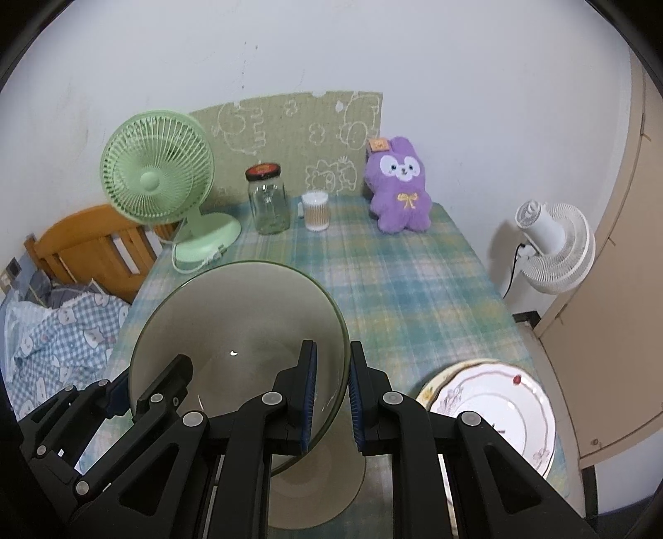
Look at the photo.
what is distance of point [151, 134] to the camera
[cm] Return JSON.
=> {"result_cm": 25.7}
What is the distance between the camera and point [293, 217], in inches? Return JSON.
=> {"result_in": 22.7}
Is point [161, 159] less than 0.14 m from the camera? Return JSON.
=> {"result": false}
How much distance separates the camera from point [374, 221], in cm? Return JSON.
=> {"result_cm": 55.0}
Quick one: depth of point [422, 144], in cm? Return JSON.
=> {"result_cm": 52.1}
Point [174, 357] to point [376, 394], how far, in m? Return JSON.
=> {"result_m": 0.130}
